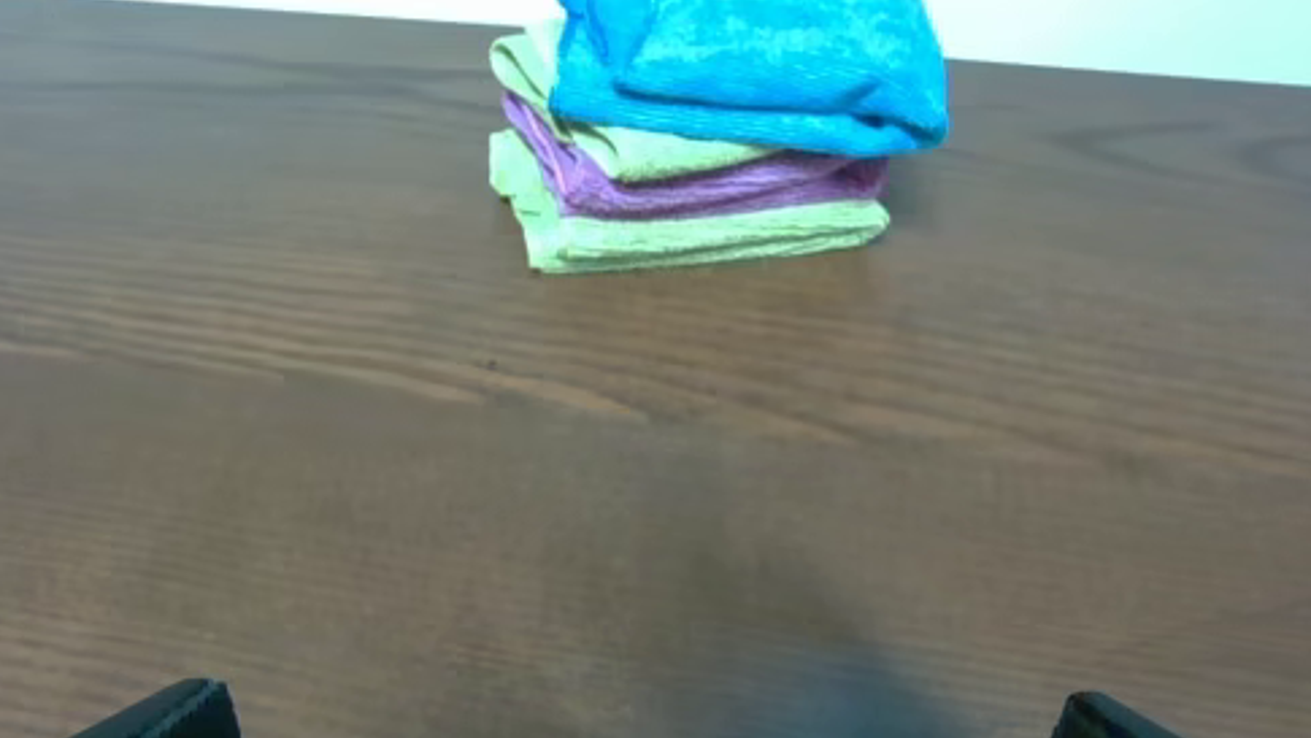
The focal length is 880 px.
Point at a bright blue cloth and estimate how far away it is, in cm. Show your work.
Position in the image: (758, 41)
Edges: (563, 44), (936, 44)
Size in the image = 936 - 563 = 373 px
Actual size ≈ 14.3 cm
Depth = focal length · actual size / size in the image = 880 · 14.3 / 373 = 33.7 cm
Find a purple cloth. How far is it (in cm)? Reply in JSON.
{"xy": [796, 177], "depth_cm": 36.1}
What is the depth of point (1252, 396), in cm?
33.2
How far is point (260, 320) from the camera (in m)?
0.353
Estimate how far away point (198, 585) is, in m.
0.263
